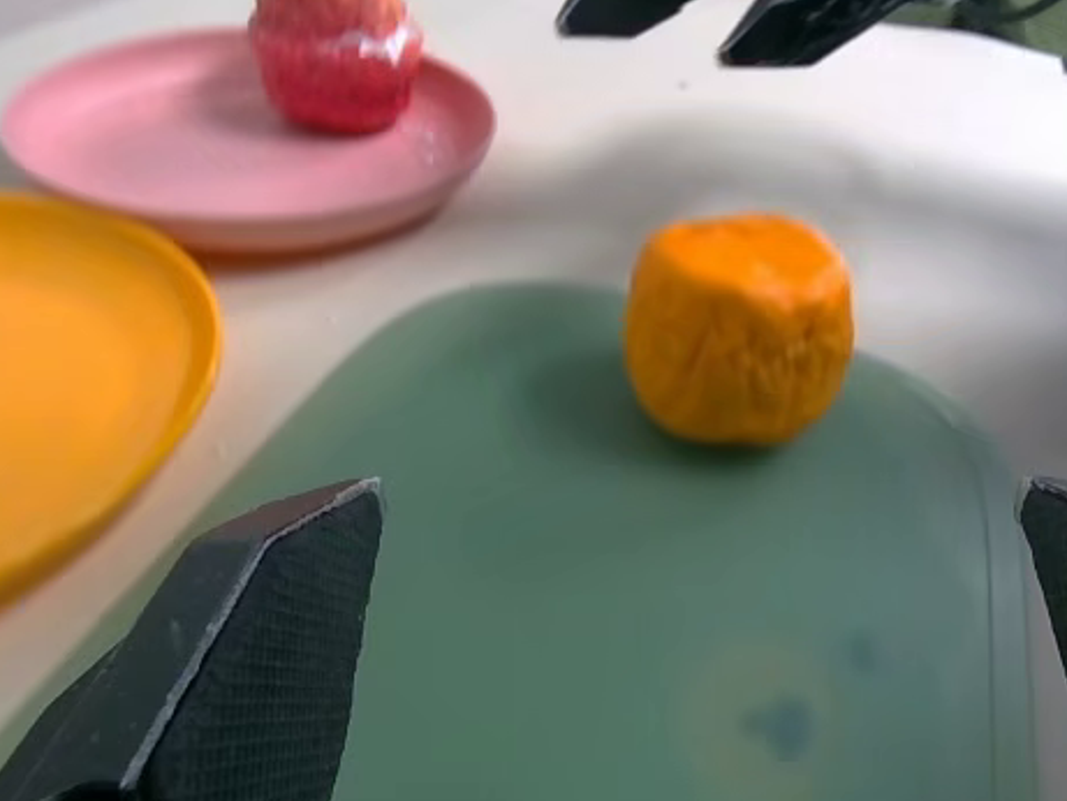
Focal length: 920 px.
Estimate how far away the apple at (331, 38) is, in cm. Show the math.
Actual size ≈ 7.0 cm
Edge pixels: (251, 38), (420, 38)
Size in pixels = 420 - 251 = 169 px
Distance = focal length · actual size / size in pixels = 920 · 7.0 / 169 = 38.1 cm
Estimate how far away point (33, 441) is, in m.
0.250
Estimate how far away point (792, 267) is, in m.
0.248
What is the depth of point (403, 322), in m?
0.307
